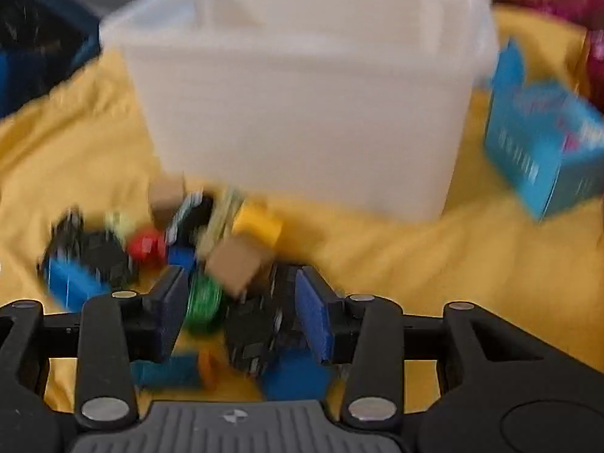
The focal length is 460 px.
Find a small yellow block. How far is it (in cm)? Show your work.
Location: (252, 221)
Endpoints: (236, 215), (281, 233)
Apparent size = √((281 − 236)² + (233 − 215)²) = 48 px
True size ≈ 3.3 cm
Depth = focal length × true size / apparent size = 460 × 3.3 / 48 = 31.6 cm
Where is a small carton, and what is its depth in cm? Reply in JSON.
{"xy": [547, 138], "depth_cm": 28.5}
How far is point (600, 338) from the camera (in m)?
0.202
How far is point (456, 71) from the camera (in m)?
0.219
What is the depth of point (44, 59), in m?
0.893
